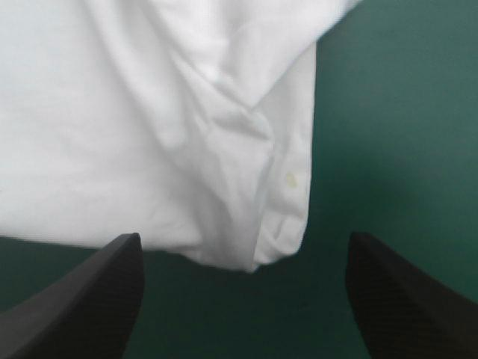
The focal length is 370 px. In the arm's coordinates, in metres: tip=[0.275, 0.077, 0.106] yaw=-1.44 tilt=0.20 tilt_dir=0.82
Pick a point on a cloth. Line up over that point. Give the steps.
Cloth: at (157, 116)
Going straight down, the gripper lands at: (248, 236)
Offset right in the image ≈ -0.029 m
Offset up in the image ≈ 0.045 m
Image right, in the arm's axes = (cos(yaw), sin(yaw)) = (cos(-1.44), sin(-1.44)) = (0.130, -0.991)
Image up, in the arm's axes = (-sin(yaw), cos(yaw)) = (0.991, 0.130)
Move = offset right * image right + offset up * image up = -0.029 * (0.130, -0.991) + 0.045 * (0.991, 0.130) = (0.041, 0.035) m
Goal = tip + move = (0.275, 0.077) + (0.041, 0.035) = (0.316, 0.112) m
Length of the move = sqrt(0.041^2 + 0.035^2) = 0.054 m
Lined up already (within 0.02 m)? 0.054 >= 0.02, so no
